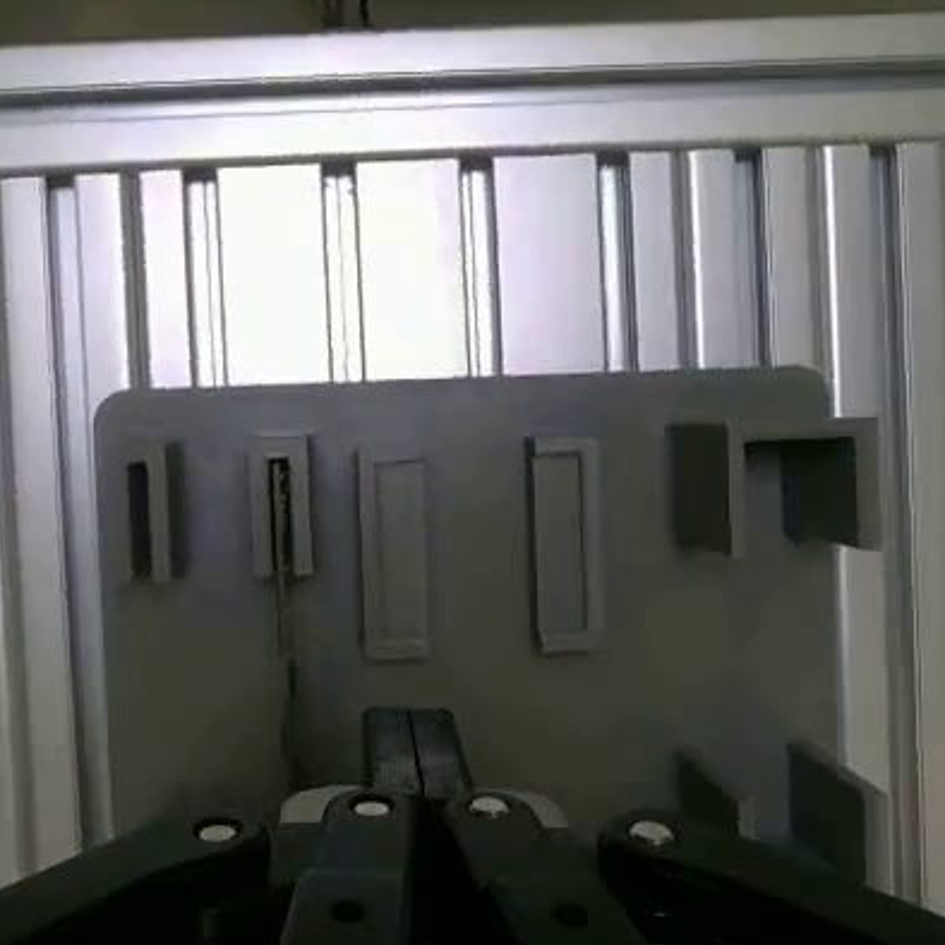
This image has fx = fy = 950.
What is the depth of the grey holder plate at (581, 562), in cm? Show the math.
Physical size ≈ 20.7 cm
Edge pixels: (107, 624), (833, 599)
Apparent size = √((833 − 107)² + (624 − 599)²) = 726 px
Distance = focal length × physical size / apparent size = 950 × 20.7 / 726 = 27.1 cm
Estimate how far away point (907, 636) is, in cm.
27.6
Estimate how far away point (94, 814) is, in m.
0.27
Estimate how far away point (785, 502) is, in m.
0.27
